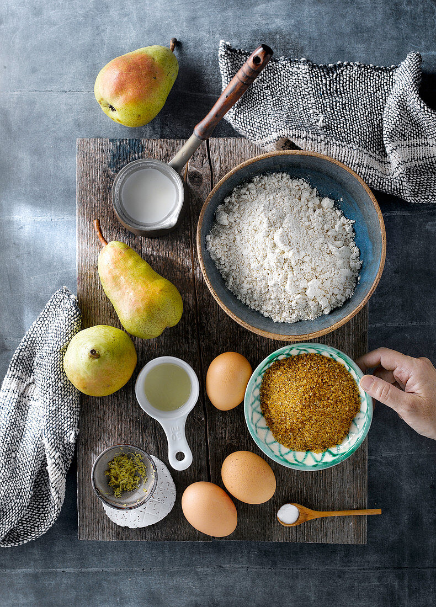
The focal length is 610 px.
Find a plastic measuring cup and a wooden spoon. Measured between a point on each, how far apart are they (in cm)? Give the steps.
Plastic measuring cup: at (174, 416), depth ≈ 60.4 cm
Wooden spoon: at (315, 514), depth ≈ 62.8 cm
Gap in the image plane ≈ 18.0 cm
Depth gap = 62.8 - 60.4 = 2.4 cm
Straight-line distance = √(gap in the image plane² + depth gap²) = √(18.0² + 2.4²) = 18.2 cm
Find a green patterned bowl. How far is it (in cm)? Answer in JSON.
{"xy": [304, 456], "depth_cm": 60.6}
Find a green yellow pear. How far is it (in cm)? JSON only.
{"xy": [137, 291], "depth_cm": 56.9}
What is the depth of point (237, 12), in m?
0.720
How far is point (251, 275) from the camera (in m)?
0.582
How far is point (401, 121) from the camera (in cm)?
64.6
